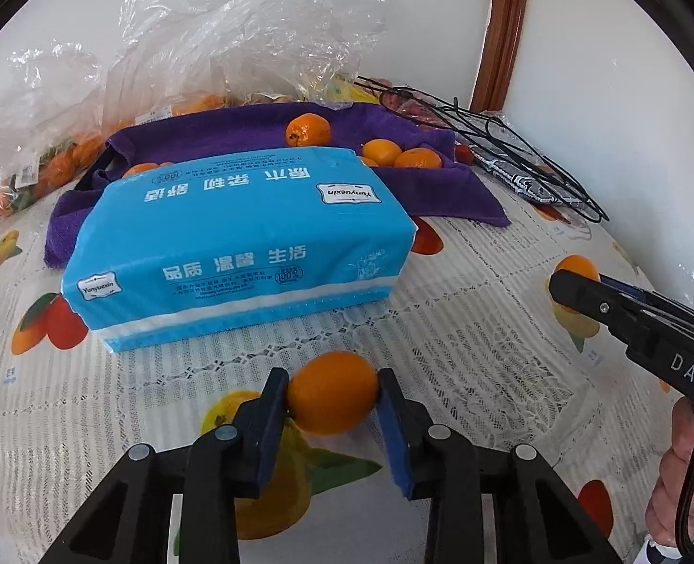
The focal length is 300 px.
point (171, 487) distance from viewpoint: 2in
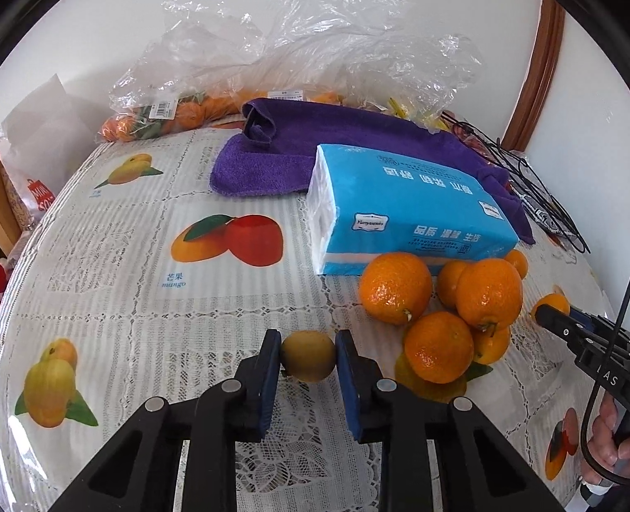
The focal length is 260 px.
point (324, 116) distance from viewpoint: 14in
